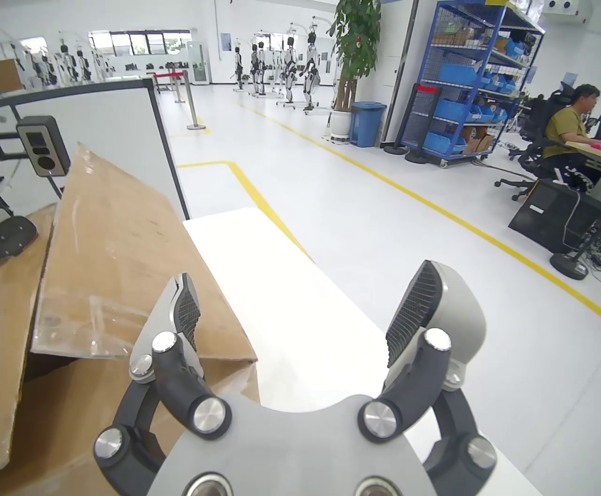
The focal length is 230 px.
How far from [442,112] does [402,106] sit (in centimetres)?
44.0

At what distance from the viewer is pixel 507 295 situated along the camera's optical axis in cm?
128.4

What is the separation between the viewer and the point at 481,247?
62.35 inches

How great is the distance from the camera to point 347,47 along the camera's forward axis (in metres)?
2.262

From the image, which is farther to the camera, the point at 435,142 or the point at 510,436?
the point at 435,142

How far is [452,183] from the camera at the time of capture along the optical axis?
7.562 ft

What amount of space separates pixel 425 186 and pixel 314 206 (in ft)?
4.052

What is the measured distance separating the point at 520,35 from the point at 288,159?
2.729 meters

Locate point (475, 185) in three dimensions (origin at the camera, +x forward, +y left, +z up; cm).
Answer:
(232.6, -187.5, 69.2)

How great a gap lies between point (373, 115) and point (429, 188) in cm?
121.9

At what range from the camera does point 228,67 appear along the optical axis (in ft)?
15.994

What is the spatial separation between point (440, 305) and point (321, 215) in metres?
1.651

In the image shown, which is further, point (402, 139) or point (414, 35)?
point (402, 139)

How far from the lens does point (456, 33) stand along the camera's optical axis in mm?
2016

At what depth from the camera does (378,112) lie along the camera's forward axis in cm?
269.1

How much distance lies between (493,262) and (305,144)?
232.3 cm

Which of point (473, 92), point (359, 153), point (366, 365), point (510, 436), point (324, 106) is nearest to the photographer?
point (366, 365)

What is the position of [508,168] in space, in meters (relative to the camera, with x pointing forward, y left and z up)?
(2.792, -2.724, 1.071)

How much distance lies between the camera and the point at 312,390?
11.75 inches

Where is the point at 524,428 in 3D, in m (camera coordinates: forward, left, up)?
(0.805, -0.876, -0.683)

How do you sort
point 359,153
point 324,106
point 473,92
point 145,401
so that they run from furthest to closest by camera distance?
point 324,106, point 359,153, point 473,92, point 145,401

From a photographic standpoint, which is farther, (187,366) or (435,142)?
(435,142)

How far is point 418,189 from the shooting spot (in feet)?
7.054
